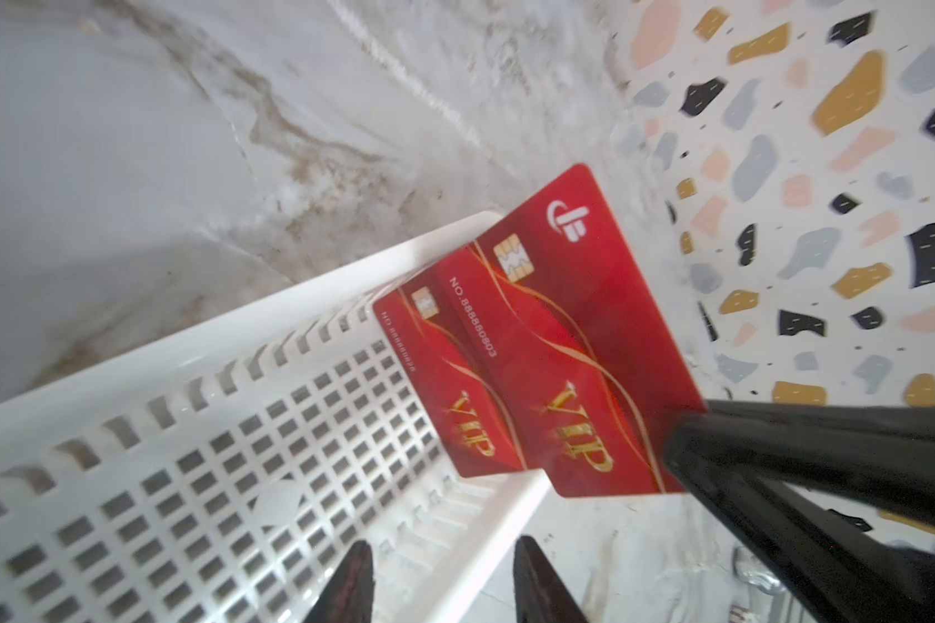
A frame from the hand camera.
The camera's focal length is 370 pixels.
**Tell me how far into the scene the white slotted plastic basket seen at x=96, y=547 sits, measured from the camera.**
Around 9.5 cm.

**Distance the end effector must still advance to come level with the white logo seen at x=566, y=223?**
Around 3.6 cm.

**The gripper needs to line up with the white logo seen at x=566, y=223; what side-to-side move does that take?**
3.1 cm to the right.

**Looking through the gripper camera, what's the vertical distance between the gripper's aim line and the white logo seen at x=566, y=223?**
7.1 cm up.

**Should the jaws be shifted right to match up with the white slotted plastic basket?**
No.

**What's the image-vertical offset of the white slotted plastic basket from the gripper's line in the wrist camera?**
0.2 cm up.

